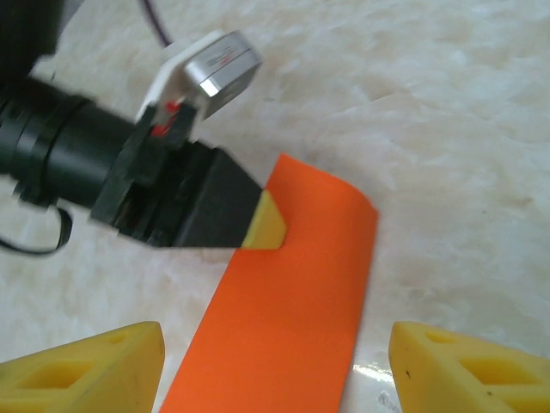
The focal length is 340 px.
From the look of it, the surface at (513, 62) is two hundred sixty-seven millimetres from the camera.
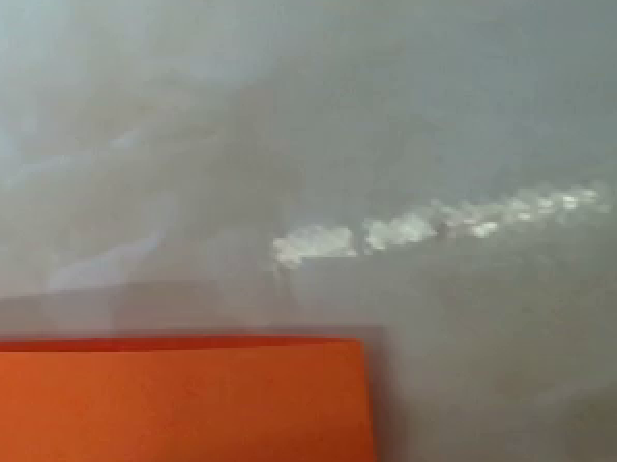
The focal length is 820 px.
From the look of it, the surface at (32, 284) is one hundred nine millimetres from the camera.
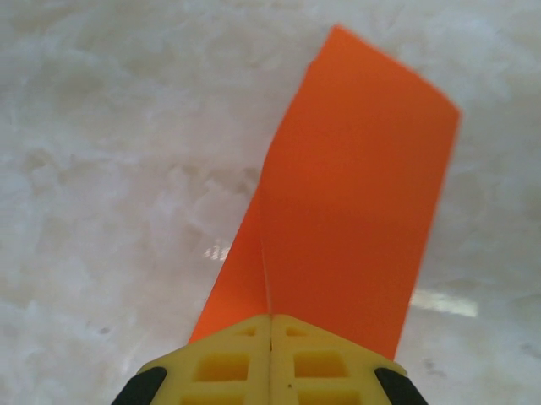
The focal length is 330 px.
From the look of it, the surface at (491, 234) is one hundred eighty-eight millimetres from the camera.
